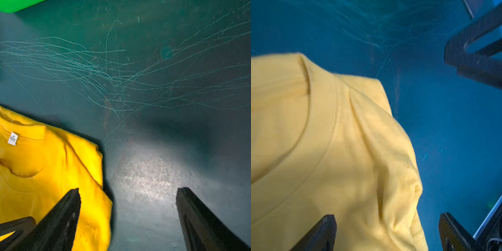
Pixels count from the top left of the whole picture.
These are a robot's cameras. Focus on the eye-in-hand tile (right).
* **the yellow tee @ (277, 152) side relative to gripper (left/right):** left
* **Cam-frame end effector up/down to face the yellow tee @ (277, 152):** up
* **the yellow tee @ (277, 152) depth along approach from the fingertips:** 1.8 cm
